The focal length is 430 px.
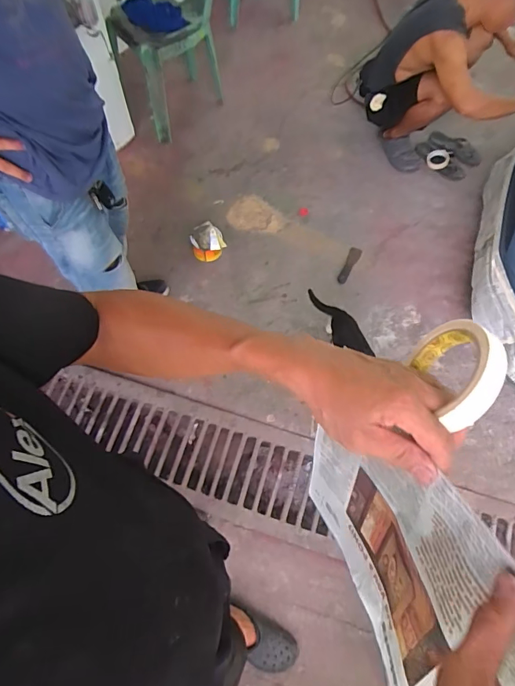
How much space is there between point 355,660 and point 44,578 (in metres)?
1.306

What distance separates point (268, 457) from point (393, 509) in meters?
1.153

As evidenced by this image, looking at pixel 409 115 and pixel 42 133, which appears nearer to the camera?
pixel 42 133

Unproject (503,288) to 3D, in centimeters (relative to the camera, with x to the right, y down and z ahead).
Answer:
(86.7, -19.3, 151.3)

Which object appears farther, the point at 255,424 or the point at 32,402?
the point at 255,424

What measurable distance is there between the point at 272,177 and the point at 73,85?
129.7 centimetres

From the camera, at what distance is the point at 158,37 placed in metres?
1.950

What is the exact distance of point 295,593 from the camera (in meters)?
1.262

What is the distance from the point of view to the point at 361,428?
0.336 metres

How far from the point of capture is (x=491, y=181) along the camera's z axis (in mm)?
1889

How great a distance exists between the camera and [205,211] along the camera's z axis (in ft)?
6.576

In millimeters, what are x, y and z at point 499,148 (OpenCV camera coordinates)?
(1193, -956, 2111)

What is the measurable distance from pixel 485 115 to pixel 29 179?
1669 millimetres

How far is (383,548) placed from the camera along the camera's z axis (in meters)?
0.446

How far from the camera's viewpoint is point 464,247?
1.816 meters

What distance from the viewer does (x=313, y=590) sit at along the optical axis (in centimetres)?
126.6

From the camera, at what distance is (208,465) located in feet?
4.998

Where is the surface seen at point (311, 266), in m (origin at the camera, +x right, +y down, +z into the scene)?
(0.223, -0.320, 1.788)

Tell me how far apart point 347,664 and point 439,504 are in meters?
1.179

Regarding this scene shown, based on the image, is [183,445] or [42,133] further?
[183,445]

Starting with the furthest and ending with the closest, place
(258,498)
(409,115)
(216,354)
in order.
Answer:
(409,115) > (258,498) > (216,354)

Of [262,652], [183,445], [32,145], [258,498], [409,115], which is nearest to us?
[32,145]

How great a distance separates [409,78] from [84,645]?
84.11 inches
